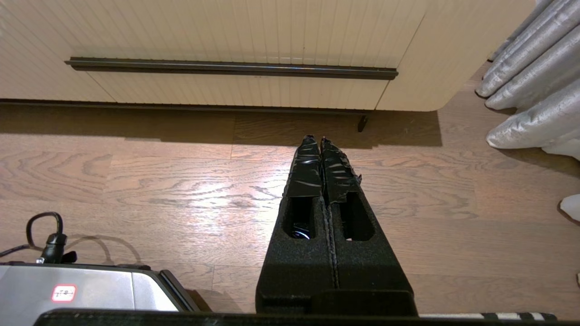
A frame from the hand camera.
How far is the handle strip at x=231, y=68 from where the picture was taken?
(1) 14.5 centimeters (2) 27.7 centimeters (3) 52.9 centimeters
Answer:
3
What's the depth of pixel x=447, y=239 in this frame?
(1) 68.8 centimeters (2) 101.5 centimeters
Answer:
1
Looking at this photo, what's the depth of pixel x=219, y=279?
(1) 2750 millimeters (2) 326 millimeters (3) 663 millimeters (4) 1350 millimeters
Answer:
3
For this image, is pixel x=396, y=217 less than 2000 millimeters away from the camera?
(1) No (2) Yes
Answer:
2
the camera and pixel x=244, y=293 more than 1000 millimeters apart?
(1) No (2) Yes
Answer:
1
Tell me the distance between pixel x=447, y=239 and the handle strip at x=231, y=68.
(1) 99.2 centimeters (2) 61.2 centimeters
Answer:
2
